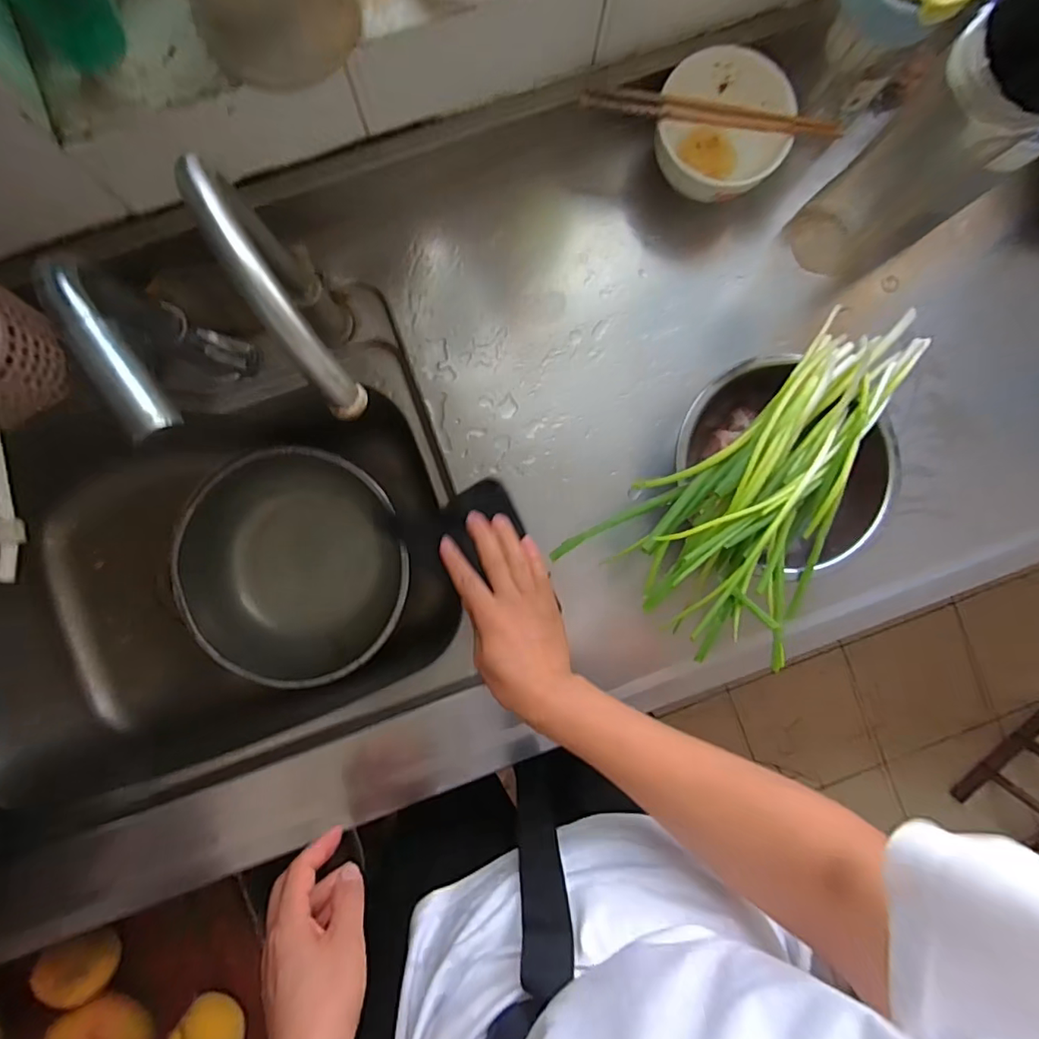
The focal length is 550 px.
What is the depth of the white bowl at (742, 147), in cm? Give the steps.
Endpoints: (724, 44), (724, 200)
Real size ≈ 13.9 cm
Size in pixels = 200 − 44 = 156 px
Depth = focal length × real size / size in pixels = 550 × 13.9 / 156 = 49.0 cm
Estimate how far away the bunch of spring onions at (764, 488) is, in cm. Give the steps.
Endpoints: (644, 591), (929, 344)
Real size ≈ 30.0 cm
Size in pixels = √((929 − 644)² + (591 − 344)²) = 377 px
Depth = focal length × real size / size in pixels = 550 × 30.0 / 377 = 43.8 cm
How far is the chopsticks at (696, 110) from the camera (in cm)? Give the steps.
Endpoints: (582, 94), (843, 135)
Real size ≈ 21.9 cm
Size in pixels = √((843 − 582)² + (135 − 94)²) = 264 px
Depth = focal length × real size / size in pixels = 550 × 21.9 / 264 = 45.6 cm
